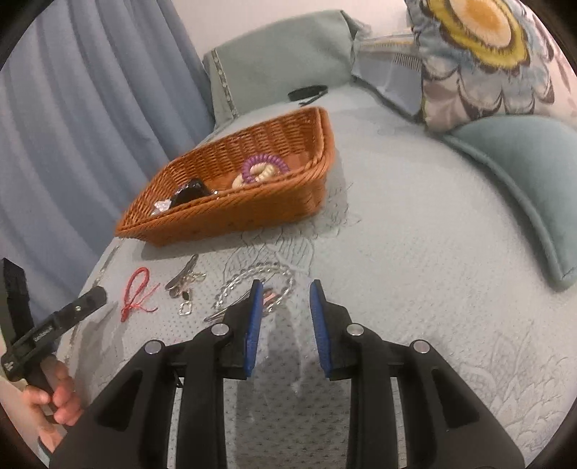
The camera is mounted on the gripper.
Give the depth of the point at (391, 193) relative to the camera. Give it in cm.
21 centimetres.
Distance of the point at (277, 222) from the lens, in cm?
21 centimetres.
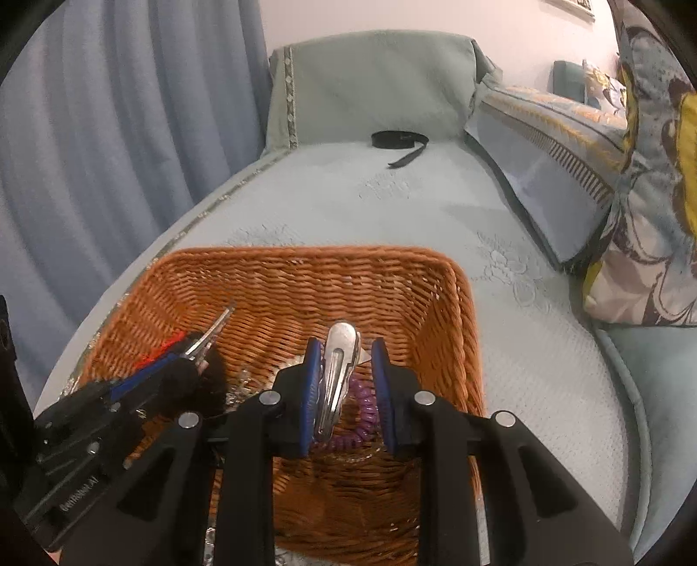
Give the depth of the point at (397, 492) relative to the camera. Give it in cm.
11 centimetres.
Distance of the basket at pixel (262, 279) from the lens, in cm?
22 centimetres.
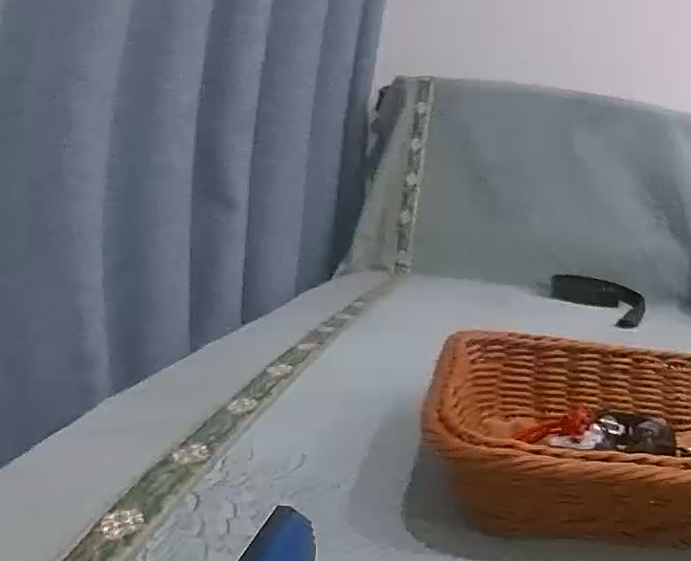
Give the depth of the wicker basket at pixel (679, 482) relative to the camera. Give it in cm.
21 centimetres.
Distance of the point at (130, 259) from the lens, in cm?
66 centimetres.
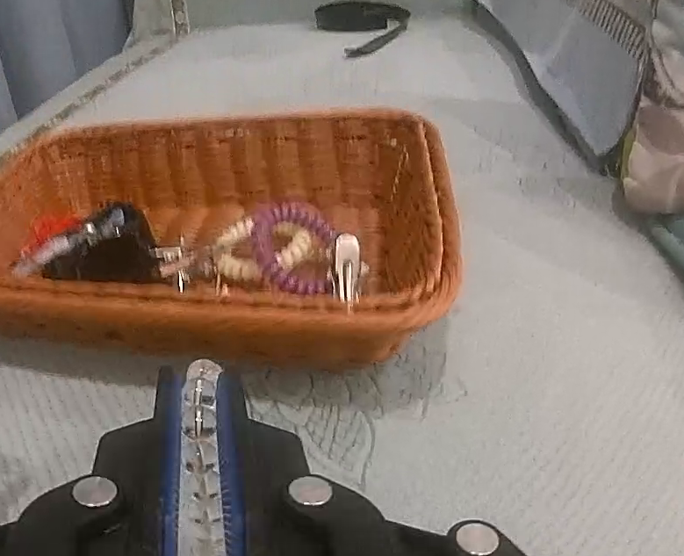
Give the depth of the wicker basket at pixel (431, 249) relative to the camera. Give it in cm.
23 centimetres.
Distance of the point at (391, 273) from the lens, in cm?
29 centimetres.
